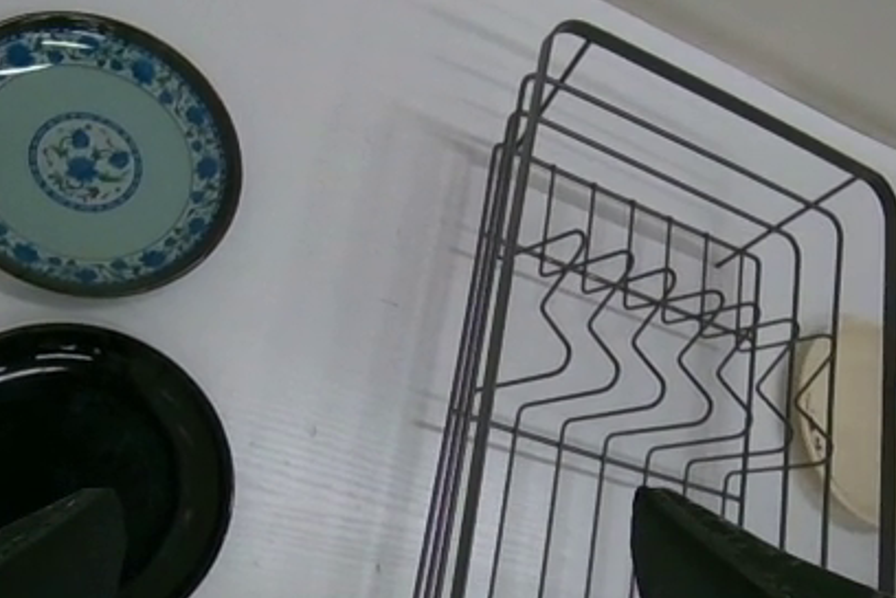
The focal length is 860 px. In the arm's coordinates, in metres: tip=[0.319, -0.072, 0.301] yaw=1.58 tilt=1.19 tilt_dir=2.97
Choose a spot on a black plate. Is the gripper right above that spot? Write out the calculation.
Black plate: pixel (42, 412)
Spot straight below the gripper: (152, 593)
Gap right in the picture ≈ -0.055 m
Gap up in the picture ≈ 0.082 m
Picture right, in the arm's axes = (cos(yaw), sin(yaw)) = (cos(1.58), sin(1.58)) = (-0.009, 1.000)
Picture up, in the arm's axes = (-sin(yaw), cos(yaw)) = (-1.000, -0.009)
Move = gap right × picture right + gap up × picture up = -0.055 × (-0.009, 1.000) + 0.082 × (-1.000, -0.009) = (-0.082, -0.056) m
Goal = tip + move = (0.319, -0.072) + (-0.082, -0.056) = (0.237, -0.128) m
Distance to move = √((-0.082)² + (-0.056)²) = 0.099 m
Lined up (within 0.02 m)? 0.099 ≥ 0.02, so no
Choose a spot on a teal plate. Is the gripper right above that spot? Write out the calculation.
Teal plate: pixel (77, 148)
Spot straight below the gripper: (152, 593)
Gap right in the picture ≈ -0.051 m
Gap up in the picture ≈ 0.217 m
Picture right, in the arm's axes = (cos(yaw), sin(yaw)) = (cos(1.58), sin(1.58)) = (-0.009, 1.000)
Picture up, in the arm's axes = (-sin(yaw), cos(yaw)) = (-1.000, -0.009)
Move = gap right × picture right + gap up × picture up = -0.051 × (-0.009, 1.000) + 0.217 × (-1.000, -0.009) = (-0.217, -0.053) m
Goal = tip + move = (0.319, -0.072) + (-0.217, -0.053) = (0.102, -0.125) m
Distance to move = √((-0.217)² + (-0.053)²) = 0.223 m
Lined up (within 0.02 m)? 0.223 ≥ 0.02, so no
